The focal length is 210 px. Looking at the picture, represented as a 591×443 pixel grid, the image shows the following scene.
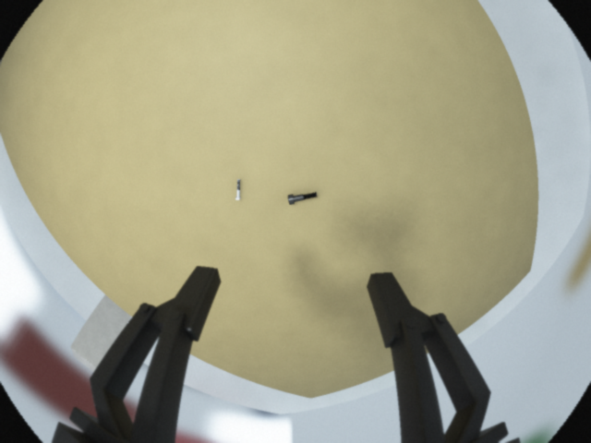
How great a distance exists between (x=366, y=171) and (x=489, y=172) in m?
0.23

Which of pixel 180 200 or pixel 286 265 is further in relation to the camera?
pixel 286 265

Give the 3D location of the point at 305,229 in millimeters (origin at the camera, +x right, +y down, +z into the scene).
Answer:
(13, 10, 274)

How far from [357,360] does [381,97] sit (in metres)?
0.60

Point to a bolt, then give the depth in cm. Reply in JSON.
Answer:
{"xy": [300, 197], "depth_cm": 24.2}

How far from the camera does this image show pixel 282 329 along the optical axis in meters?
0.38

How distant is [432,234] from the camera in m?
0.28

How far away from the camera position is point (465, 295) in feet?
1.21

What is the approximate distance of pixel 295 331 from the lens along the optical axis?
0.39m

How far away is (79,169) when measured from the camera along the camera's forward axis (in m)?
0.21

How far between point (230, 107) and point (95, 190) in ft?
0.91

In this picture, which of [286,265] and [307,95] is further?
[286,265]

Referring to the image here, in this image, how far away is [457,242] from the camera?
29.2cm

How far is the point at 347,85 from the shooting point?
19.1 cm

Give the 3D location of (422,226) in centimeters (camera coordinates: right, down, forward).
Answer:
(19.1, 0.8, 27.5)

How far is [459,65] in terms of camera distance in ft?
0.53

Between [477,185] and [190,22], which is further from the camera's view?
[477,185]

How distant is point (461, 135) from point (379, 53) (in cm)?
15.7
